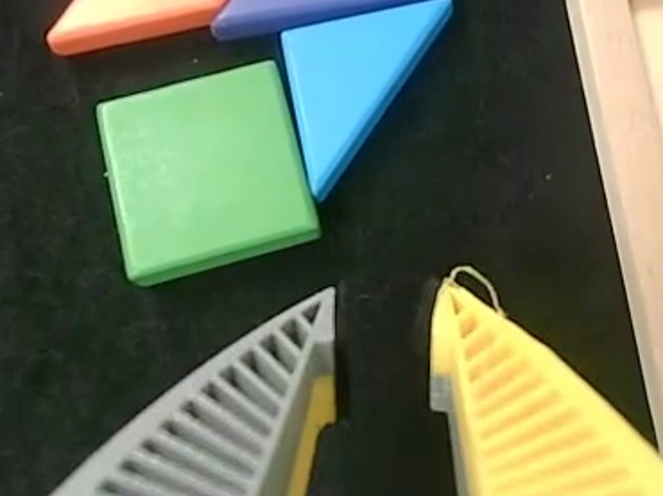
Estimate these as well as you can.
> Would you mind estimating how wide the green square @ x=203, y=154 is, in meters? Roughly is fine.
0.03 m
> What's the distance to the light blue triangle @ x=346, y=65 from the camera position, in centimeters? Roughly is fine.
15 cm, roughly.
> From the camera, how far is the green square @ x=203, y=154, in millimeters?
Estimated at 146 mm.
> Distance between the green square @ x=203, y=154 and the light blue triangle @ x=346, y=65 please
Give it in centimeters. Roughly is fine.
The distance is about 3 cm.
